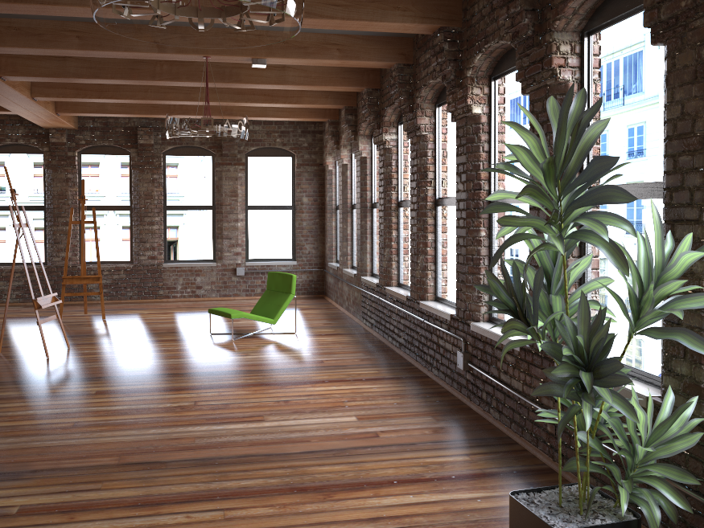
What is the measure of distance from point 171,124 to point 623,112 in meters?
4.24

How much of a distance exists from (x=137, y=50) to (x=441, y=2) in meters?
2.93

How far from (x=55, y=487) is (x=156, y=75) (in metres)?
5.28

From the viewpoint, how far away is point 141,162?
12780mm

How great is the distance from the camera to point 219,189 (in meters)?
13.2

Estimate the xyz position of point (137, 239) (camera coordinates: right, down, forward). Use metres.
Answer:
(-3.89, -0.45, 12.93)

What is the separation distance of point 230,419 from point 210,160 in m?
8.45

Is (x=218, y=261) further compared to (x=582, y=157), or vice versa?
(x=218, y=261)

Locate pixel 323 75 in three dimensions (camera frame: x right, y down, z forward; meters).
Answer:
(-0.34, -2.28, 8.52)

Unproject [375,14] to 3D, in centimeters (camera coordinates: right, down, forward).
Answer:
(19, -200, 565)

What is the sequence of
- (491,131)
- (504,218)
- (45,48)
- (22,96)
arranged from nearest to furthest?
1. (504,218)
2. (491,131)
3. (45,48)
4. (22,96)

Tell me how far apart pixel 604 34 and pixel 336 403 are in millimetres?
3524

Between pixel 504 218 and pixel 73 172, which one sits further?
pixel 73 172

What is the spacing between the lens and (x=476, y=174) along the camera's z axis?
5818mm

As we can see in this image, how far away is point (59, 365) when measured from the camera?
7.58m

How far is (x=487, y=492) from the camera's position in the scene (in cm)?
409

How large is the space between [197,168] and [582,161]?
1114 cm

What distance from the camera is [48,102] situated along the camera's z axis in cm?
1028

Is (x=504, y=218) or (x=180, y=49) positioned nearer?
(x=504, y=218)

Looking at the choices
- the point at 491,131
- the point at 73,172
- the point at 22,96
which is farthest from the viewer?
the point at 73,172

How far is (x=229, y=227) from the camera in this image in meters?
13.2

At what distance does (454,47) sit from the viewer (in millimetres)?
5804

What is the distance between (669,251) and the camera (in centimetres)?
292
